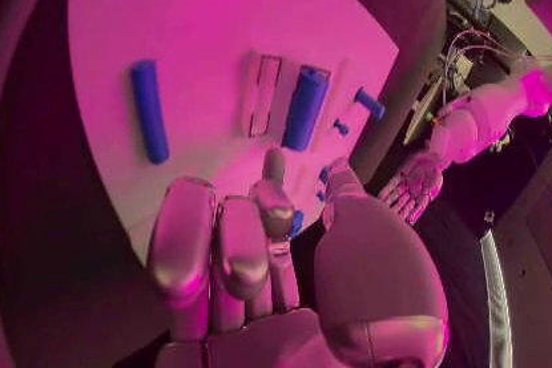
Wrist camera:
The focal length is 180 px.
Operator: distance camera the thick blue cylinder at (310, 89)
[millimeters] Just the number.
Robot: 132
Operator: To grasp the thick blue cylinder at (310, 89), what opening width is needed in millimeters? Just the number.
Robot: 25
